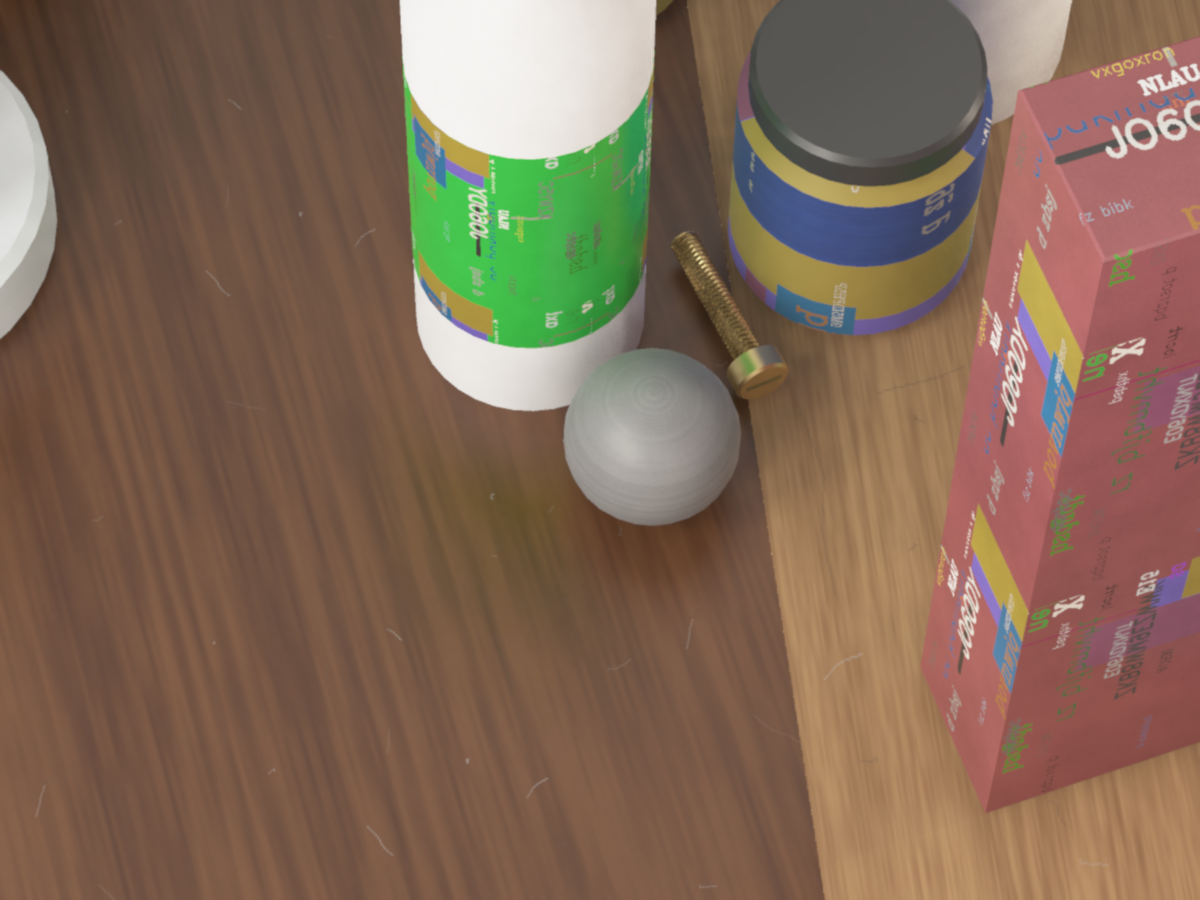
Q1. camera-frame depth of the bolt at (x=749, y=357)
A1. Around 1.39 meters.

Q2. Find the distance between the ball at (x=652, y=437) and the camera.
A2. Around 1.33 meters.

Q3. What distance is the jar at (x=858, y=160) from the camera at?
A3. Around 1.32 meters.

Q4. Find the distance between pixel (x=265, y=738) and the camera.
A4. Around 1.34 meters.

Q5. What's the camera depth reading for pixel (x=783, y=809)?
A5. Around 1.33 meters.

